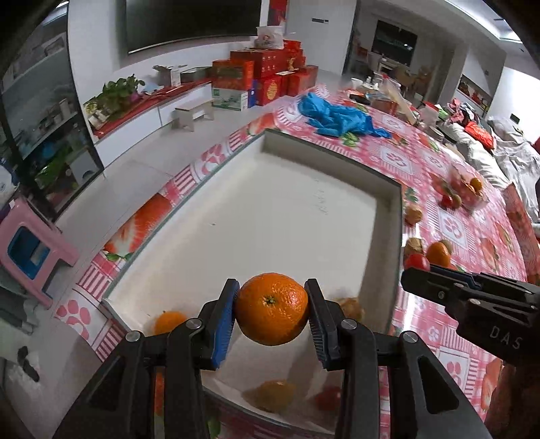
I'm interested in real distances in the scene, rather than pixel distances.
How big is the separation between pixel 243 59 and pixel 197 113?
732 millimetres

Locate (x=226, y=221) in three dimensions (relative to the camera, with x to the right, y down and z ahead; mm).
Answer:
(-48, -10, 215)

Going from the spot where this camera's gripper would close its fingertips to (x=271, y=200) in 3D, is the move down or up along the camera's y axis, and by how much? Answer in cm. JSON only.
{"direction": "up", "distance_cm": 7.0}

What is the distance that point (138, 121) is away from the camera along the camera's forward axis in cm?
106.3

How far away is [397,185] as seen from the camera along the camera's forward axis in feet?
0.793

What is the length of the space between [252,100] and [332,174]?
1816 millimetres

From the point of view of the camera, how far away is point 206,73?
140.6 centimetres

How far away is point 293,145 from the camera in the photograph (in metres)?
0.276

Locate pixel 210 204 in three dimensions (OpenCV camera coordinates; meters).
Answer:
(-0.069, -0.029, 0.224)

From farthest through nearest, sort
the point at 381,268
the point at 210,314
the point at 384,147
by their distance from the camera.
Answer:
the point at 384,147 > the point at 381,268 > the point at 210,314

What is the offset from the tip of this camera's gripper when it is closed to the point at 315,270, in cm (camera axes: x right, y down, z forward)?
(4.1, 0.3, 6.1)

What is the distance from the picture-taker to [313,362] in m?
0.142

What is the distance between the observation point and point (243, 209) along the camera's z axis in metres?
0.227

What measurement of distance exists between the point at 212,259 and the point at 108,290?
0.332 ft

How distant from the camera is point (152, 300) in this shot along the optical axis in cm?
15.7

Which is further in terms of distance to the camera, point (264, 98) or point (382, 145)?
point (264, 98)

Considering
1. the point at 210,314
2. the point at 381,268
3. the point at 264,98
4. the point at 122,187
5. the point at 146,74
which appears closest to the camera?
the point at 210,314

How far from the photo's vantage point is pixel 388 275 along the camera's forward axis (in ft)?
0.590

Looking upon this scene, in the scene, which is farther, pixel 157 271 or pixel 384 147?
pixel 384 147

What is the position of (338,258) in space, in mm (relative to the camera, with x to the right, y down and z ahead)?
(67, 28, 201)

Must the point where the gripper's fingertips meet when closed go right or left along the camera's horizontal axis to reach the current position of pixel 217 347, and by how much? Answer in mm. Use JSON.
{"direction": "left", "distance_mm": 20}

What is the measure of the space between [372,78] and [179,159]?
1339 mm

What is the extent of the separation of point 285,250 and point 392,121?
0.577m

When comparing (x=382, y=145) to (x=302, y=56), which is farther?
(x=302, y=56)

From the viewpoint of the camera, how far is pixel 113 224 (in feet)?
2.748

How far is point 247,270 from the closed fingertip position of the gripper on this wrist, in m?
0.059

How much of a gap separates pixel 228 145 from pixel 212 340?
0.248 meters
